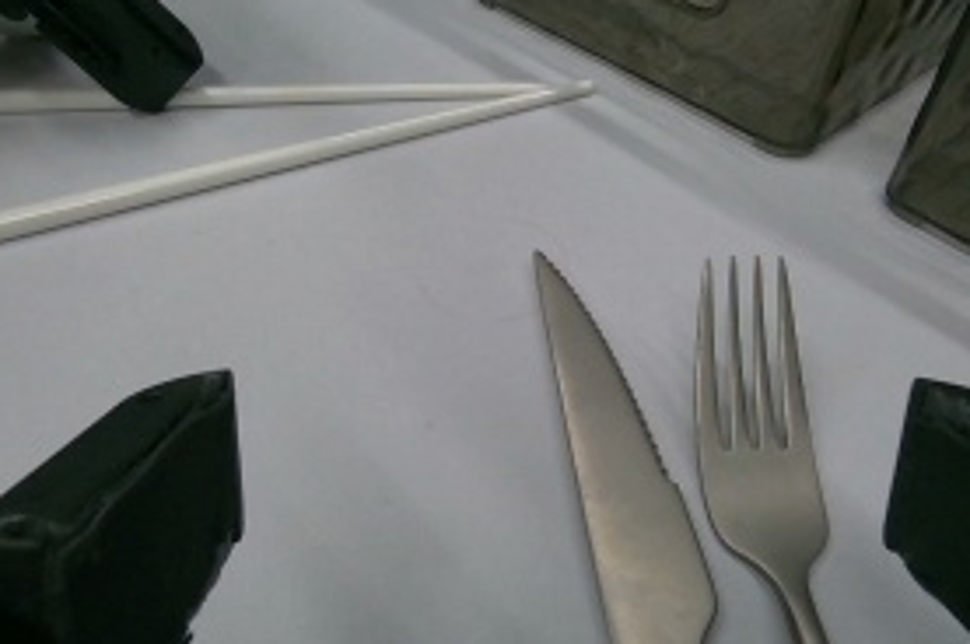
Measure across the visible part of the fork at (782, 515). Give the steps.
Physical size ≈ 2.2 cm
Opposite edges: (717, 527), (824, 509)
Size in pixels = √((824 - 717)² + (527 - 509)²) = 109 px
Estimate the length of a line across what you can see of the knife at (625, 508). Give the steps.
Physical size ≈ 1.9 cm
Opposite edges: (587, 517), (680, 497)
Size in pixels = √((680 - 587)² + (517 - 497)²) = 95 px
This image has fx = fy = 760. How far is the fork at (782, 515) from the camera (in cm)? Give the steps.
Distance = focal length × physical size / size in pixels = 760 × 2.2 / 109 = 15.3 cm
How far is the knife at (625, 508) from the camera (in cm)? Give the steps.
Distance = focal length × physical size / size in pixels = 760 × 1.9 / 95 = 15.2 cm
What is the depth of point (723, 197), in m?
0.211
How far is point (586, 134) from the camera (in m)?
0.234
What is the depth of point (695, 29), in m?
0.224
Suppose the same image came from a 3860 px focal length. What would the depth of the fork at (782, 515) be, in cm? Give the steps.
Distance = focal length × physical size / size in pixels = 3860 × 2.2 / 109 = 77.9 cm
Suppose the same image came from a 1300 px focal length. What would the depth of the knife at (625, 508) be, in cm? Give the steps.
Distance = focal length × physical size / size in pixels = 1300 × 1.9 / 95 = 26.0 cm
